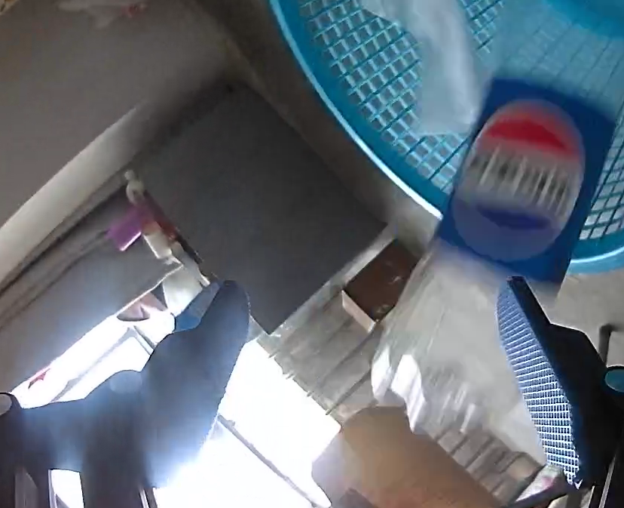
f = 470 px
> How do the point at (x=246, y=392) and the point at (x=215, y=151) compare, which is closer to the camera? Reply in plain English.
In the depth comparison of the point at (x=246, y=392) and the point at (x=215, y=151), the closer one is the point at (x=215, y=151).
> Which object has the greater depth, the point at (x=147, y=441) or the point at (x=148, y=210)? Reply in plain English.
Given the point at (x=147, y=441) and the point at (x=148, y=210), the farther one from the lens is the point at (x=148, y=210).
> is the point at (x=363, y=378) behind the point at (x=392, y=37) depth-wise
yep
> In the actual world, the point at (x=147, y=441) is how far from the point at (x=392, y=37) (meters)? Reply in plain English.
A straight line from the point at (x=147, y=441) to the point at (x=392, y=37) would be 0.299 meters long.
